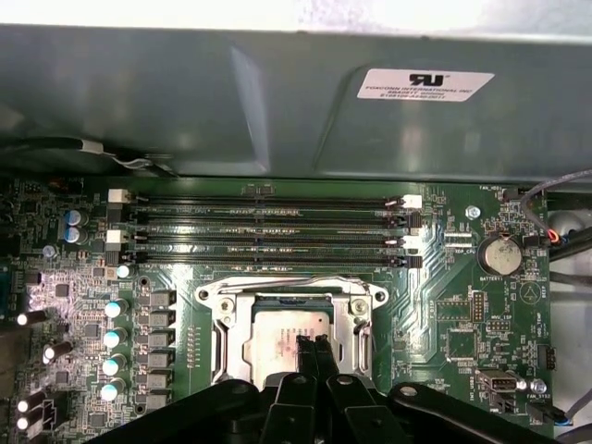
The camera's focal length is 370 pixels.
- sensor-to-motherboard at column 462, row 318 distance: 7.9 inches
- distance from camera to the socket at column 215, row 345: 7.6 inches
- the cpu at column 293, row 336 camera distance: 7.3 inches
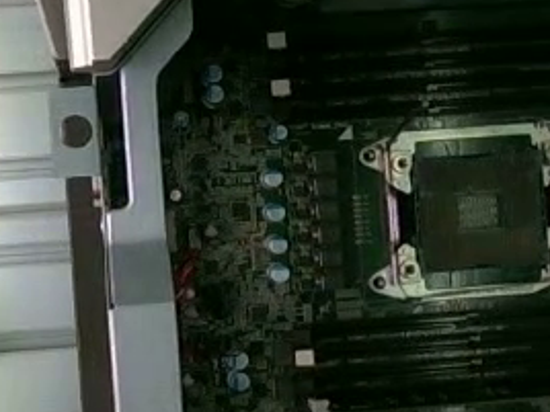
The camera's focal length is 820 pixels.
- sensor-to-surface at column 319, row 142 distance: 14.5 inches
- distance from camera to the surface at column 284, row 66: 13.9 inches
- the surface at column 520, row 312 camera distance: 15.0 inches
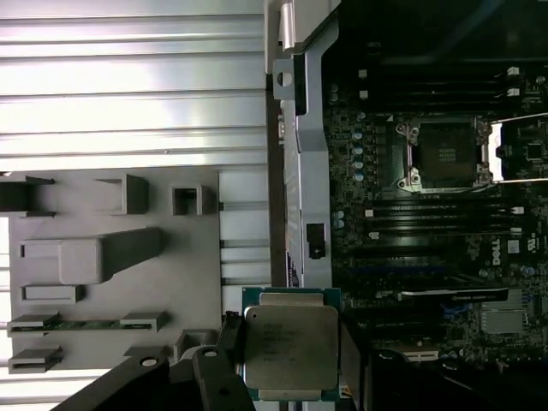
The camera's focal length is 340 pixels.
- sensor-to-cpu at column 290, row 347 distance: 6.0 inches
- distance from camera to the surface at column 125, row 100: 13.9 inches
- the surface at column 509, row 56 camera distance: 12.9 inches
